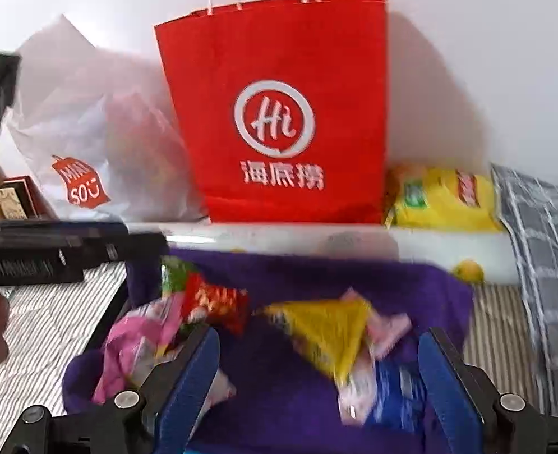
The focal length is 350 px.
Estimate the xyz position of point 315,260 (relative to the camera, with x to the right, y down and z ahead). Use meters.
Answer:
(0.036, 0.034, 0.345)

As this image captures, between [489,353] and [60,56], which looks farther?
[60,56]

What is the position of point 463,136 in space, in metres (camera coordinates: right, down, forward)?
(0.234, -0.120, 0.390)

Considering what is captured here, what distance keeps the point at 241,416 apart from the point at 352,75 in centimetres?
30.5

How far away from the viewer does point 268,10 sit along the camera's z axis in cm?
25.7

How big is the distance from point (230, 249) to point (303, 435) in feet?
0.675

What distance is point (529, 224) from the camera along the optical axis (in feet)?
0.897

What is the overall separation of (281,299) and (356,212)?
0.126 metres

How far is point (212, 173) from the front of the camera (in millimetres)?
403

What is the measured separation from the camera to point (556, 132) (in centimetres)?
33.6

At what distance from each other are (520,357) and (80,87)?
54.6 cm

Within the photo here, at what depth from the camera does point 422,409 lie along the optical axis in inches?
8.50

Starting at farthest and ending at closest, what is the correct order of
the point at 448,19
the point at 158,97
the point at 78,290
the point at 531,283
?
the point at 158,97 > the point at 78,290 > the point at 448,19 > the point at 531,283

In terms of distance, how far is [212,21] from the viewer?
27.7 cm

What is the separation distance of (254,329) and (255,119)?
207 mm

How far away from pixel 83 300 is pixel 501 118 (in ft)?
1.907

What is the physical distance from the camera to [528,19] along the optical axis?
0.262 meters

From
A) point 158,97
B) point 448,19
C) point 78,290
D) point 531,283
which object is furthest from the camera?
point 158,97

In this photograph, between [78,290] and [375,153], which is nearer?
[375,153]

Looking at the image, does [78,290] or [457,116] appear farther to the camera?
[78,290]

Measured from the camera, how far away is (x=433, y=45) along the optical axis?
328 mm

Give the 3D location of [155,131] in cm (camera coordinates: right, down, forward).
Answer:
(-16.2, -12.4, 41.7)

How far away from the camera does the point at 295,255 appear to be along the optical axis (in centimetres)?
35.3
